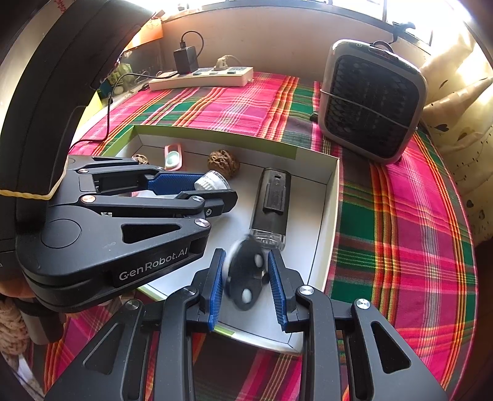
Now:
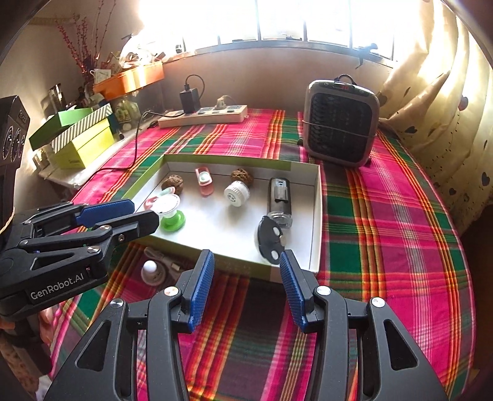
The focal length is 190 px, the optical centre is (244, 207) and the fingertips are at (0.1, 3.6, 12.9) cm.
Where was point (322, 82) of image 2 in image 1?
[354, 43]
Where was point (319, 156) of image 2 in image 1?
[338, 140]
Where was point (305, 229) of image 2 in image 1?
[304, 253]
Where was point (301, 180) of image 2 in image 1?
[309, 175]
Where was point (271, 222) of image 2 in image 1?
[253, 246]
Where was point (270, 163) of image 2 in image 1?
[267, 146]
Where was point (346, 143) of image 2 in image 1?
[377, 130]
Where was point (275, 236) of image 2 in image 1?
[255, 268]
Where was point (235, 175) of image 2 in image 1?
[213, 159]
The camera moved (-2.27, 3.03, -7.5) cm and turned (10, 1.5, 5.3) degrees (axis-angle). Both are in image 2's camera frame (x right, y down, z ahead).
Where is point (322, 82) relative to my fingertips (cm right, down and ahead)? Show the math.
Same point in image 1: (354, 43)
Lens distortion: too large to triangulate
Depth by eye ~ 21.4 cm
Right of the camera ~ 11.2 cm
Down from the camera ~ -17.9 cm
From the fingertips = (right, down, depth) - fingertips = (11.2, -17.9, 21.4) - (0.1, 3.6, 12.9) = (11.1, -21.5, 8.5) cm
Between the fingers? no
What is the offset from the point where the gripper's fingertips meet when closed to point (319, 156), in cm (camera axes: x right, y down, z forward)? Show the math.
Same point in image 1: (338, 140)
Lens distortion: too large to triangulate
Depth by eye ~ 28.5 cm
Right of the camera ~ 12.1 cm
Down from the camera ~ -8.3 cm
From the fingertips = (right, down, depth) - fingertips = (12.1, -8.3, 28.5) - (0.1, 3.6, 12.9) = (12.0, -11.9, 15.6) cm
Between the fingers? no
